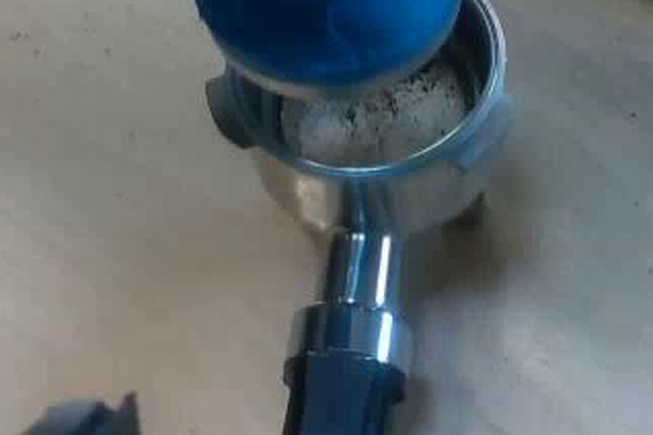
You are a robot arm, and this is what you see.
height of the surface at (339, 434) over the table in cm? 3.5 cm
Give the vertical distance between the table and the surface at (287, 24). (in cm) 10.3 cm
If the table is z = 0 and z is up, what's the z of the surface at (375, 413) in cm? 3.2 cm
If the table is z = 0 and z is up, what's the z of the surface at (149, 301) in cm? 0.0 cm
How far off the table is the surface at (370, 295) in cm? 3.5 cm
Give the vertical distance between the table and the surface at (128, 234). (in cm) 0.0 cm
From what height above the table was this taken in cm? 26.2 cm
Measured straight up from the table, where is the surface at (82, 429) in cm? 16.9 cm
